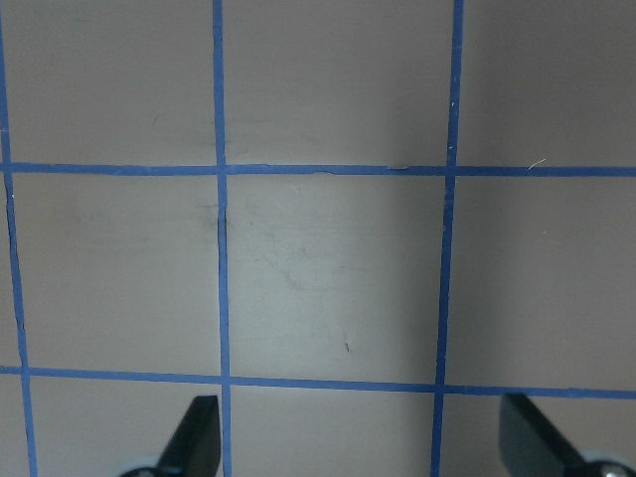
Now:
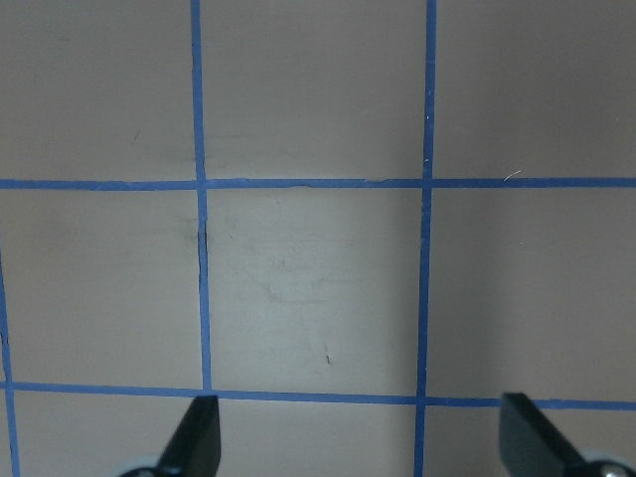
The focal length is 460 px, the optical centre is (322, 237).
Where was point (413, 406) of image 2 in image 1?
[432, 394]
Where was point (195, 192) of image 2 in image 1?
[215, 177]
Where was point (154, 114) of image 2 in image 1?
[174, 98]
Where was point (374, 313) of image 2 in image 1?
[394, 301]
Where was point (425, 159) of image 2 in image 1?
[450, 146]
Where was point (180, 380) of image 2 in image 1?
[198, 366]
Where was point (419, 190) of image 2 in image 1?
[443, 178]
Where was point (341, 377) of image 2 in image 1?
[360, 364]
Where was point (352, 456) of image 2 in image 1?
[369, 443]
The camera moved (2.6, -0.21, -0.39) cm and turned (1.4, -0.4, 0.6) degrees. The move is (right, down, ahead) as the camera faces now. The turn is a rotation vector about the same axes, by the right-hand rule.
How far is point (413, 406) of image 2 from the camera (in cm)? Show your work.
Same point in image 1: (432, 394)
Lens distortion: small
Without the rotation = (432, 394) rotated by (-1.4, 0.4, -0.6) degrees = (438, 406)
Disparity in x = 438 - 413 = 25 px
Pixels from centre = 438 - 322 = 116 px
Depth = (focal length · move right - pixels from centre · move ahead) / disparity = (460 · 2.6 - 116 · (-0.39)) / 25 = (1196 - (-45.24)) / 25 = 1241.24 / 25 = 49.6 cm
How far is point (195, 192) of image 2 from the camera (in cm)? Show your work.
Same point in image 1: (215, 177)
Lens distortion: small
Without the rotation = (215, 177) rotated by (-1.4, 0.4, -0.6) degrees = (218, 190)
Disparity in x = 218 - 195 = 23 px
Pixels from centre = 218 - 322 = -104 px
Depth = (focal length · move right - pixels from centre · move ahead) / disparity = (460 · 2.6 - (-104) · (-0.39)) / 23 = (1196 - 40.56) / 23 = 1155.44 / 23 = 50.2 cm
